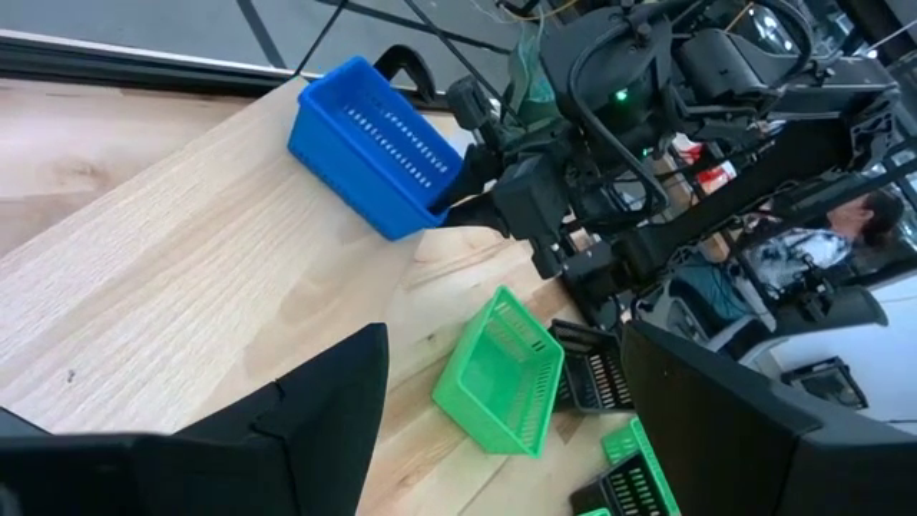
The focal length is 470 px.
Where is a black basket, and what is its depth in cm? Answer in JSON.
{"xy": [593, 392], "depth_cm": 63.6}
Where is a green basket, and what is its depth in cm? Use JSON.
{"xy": [495, 392], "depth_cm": 51.5}
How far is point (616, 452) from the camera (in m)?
0.59
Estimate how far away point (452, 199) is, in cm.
41.2
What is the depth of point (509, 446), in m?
0.44
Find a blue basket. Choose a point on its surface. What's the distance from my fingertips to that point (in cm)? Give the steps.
Where the fingertips would meet: at (505, 344), depth ~ 11.0 cm
Blue basket: at (377, 122), depth ~ 46.9 cm
Ahead = object depth - fingertip depth = 46.9 - 11.0 = 35.9 cm
Right of the fingertips ~ -9.6 cm
Down from the fingertips ~ -16.1 cm
Straight-line distance = sqrt(ahead**2 + right**2 + down**2) = sqrt(35.9**2 + (-9.6)**2 + (-16.1)**2) = 40.5 cm
